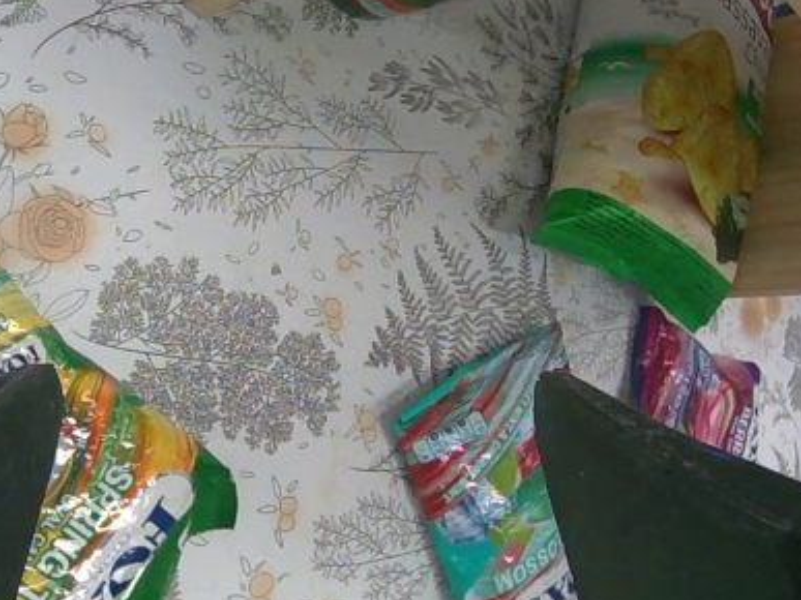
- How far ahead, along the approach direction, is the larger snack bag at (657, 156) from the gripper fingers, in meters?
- The larger snack bag at (657, 156) is 0.264 meters ahead.
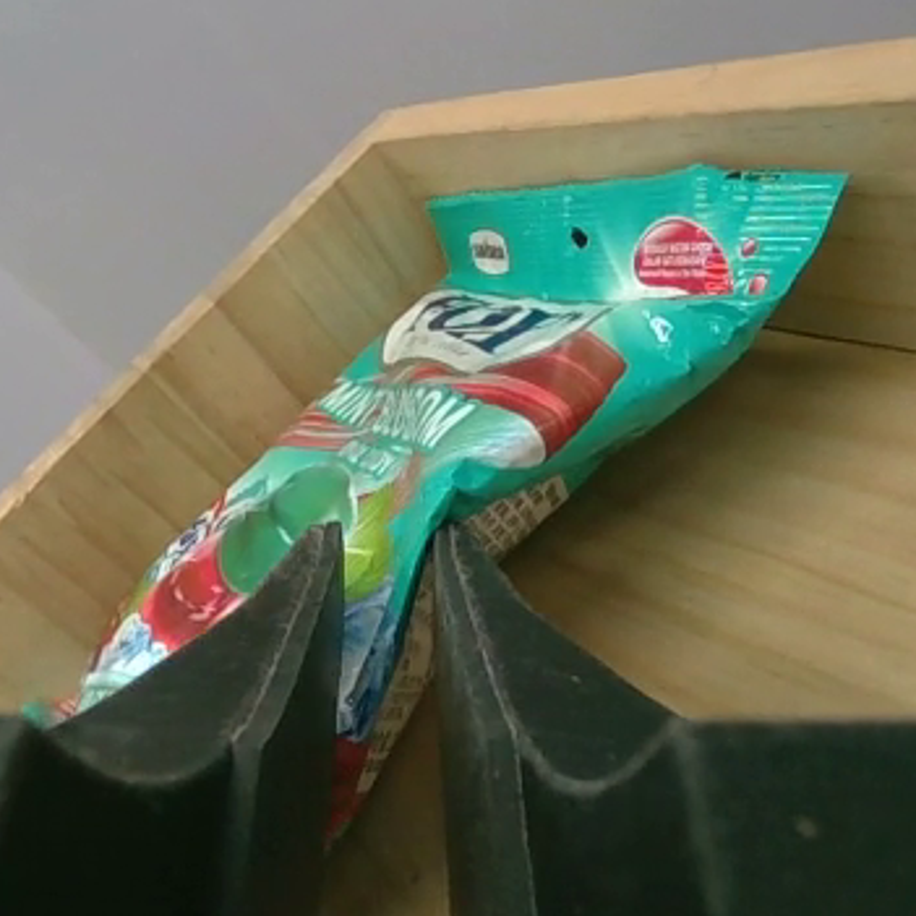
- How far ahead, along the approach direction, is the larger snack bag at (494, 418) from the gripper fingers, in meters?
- The larger snack bag at (494, 418) is 0.022 meters ahead.
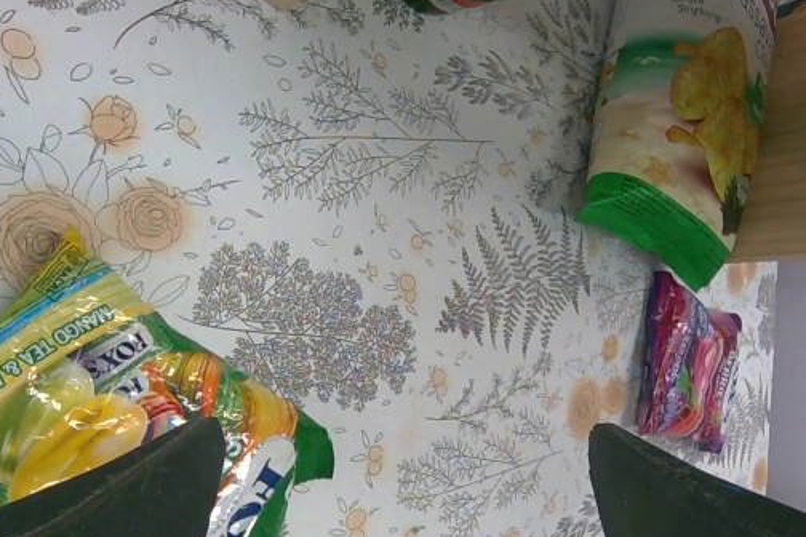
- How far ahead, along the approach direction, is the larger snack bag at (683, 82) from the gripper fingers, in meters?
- The larger snack bag at (683, 82) is 0.312 meters ahead.
